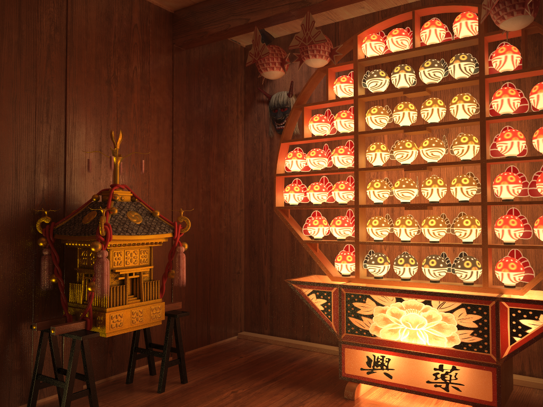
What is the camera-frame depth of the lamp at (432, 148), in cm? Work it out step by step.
Edges: (418, 148), (448, 148)
Physical span across the view ≈ 16.7 cm
Span in the image = 448 - 418 = 30 px
Focal length ≈ 470 px
Distance = focal length × physical span / span in the image = 470 × 16.7 / 30 = 261.6 cm
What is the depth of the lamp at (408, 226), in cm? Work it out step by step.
Edges: (397, 218), (414, 236)
Physical span across the view ≈ 14.2 cm
Span in the image = √((414 - 397)² + (236 - 218)²) = 25 px
Distance = focal length × physical span / span in the image = 470 × 14.2 / 25 = 267.0 cm
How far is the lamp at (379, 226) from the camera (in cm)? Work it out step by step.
Edges: (366, 228), (393, 228)
Physical span across the view ≈ 16.1 cm
Span in the image = 393 - 366 = 27 px
Distance = focal length × physical span / span in the image = 470 × 16.1 / 27 = 280.3 cm
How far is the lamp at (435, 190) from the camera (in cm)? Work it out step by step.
Edges: (434, 174), (434, 202)
Physical span across the view ≈ 15.4 cm
Span in the image = 202 - 174 = 28 px
Distance = focal length × physical span / span in the image = 470 × 15.4 / 28 = 258.5 cm
